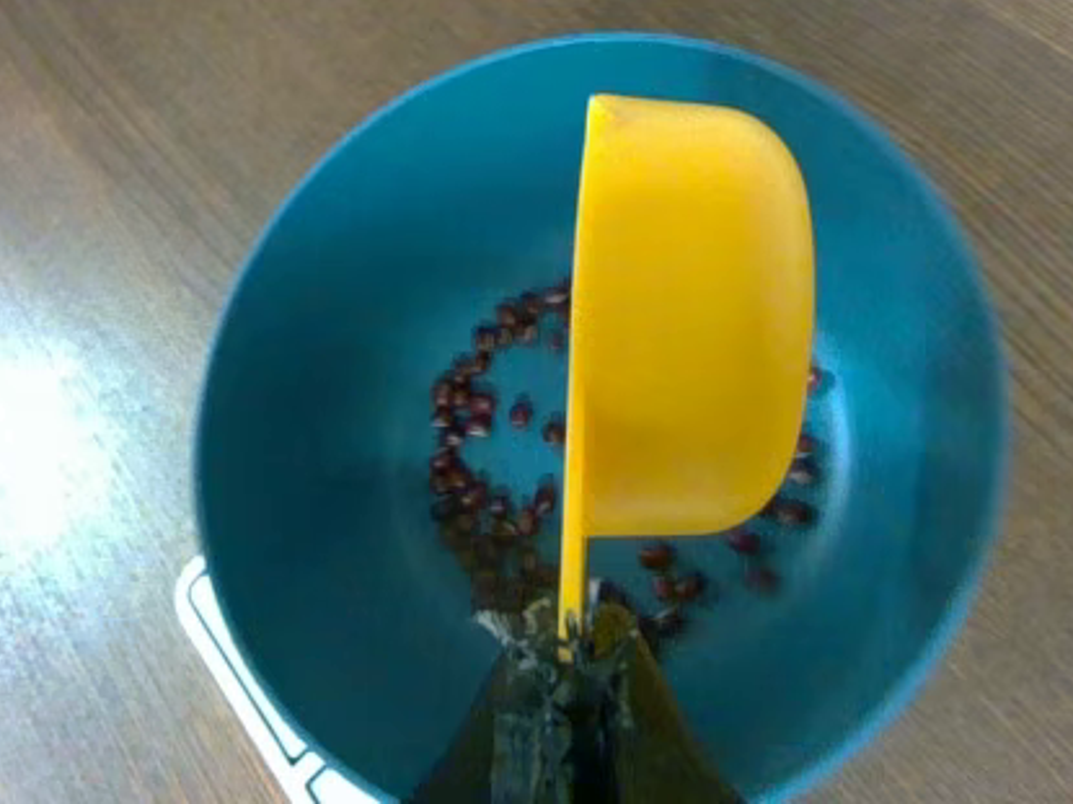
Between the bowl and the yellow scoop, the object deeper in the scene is the bowl.
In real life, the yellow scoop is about 0.059 meters long.
